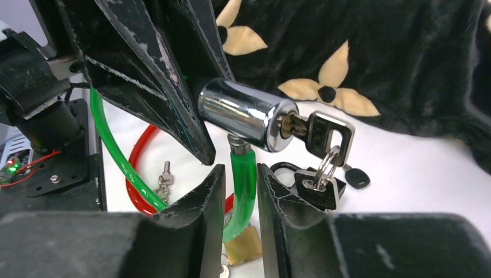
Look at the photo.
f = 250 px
- Could you estimate how far the silver key located at (166, 178) is from the fingertips of the gripper?
- roughly 0.204m
- Determine how far the end effector tips are from the cylinder located at (244, 110).
- The cylinder located at (244, 110) is 0.063m away.
- what's the side-to-side gap from the fingers to the small brass padlock
- Roughly 0.002m right.
